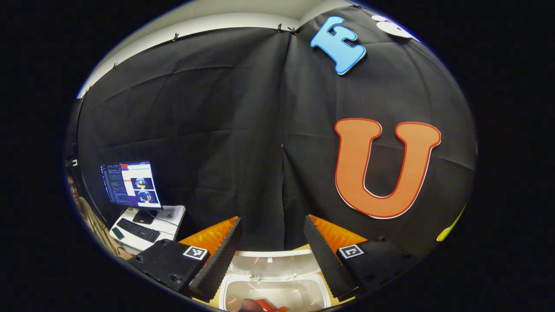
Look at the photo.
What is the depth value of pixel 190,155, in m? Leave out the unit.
0.596

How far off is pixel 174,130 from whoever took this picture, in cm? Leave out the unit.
53.3

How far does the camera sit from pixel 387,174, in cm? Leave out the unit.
25.9

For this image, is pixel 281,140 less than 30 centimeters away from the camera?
No.

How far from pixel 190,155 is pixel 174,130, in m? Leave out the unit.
0.169

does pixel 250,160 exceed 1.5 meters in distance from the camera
No.

